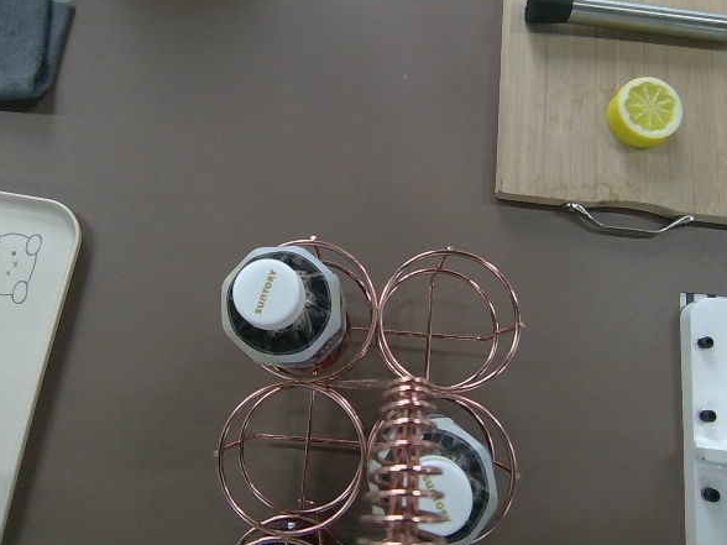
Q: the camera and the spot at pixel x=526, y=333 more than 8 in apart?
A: yes
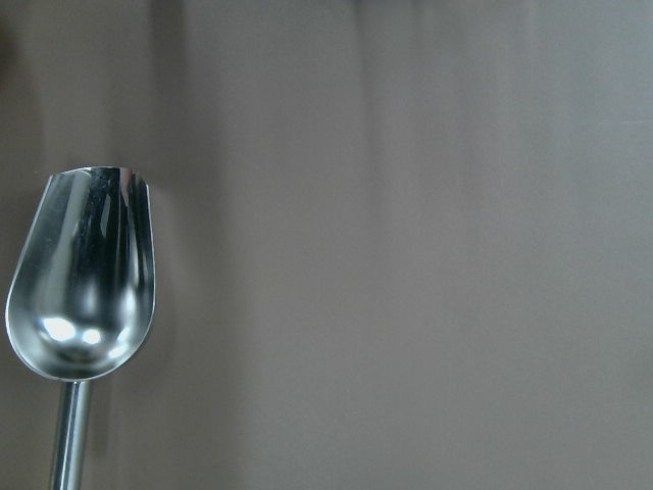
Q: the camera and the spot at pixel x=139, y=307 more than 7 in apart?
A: yes
